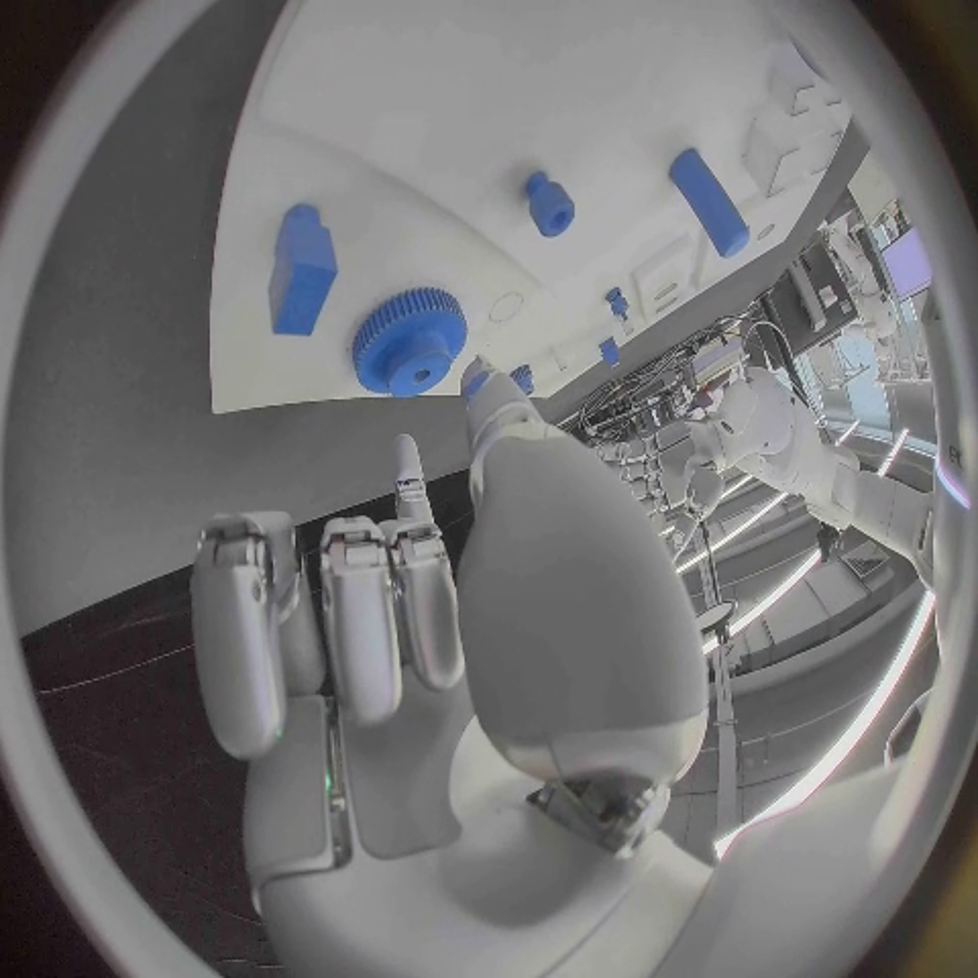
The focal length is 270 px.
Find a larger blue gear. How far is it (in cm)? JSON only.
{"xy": [412, 337], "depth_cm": 11.6}
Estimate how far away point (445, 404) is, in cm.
25.2
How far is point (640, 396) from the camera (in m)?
0.65
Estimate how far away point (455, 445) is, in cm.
41.9
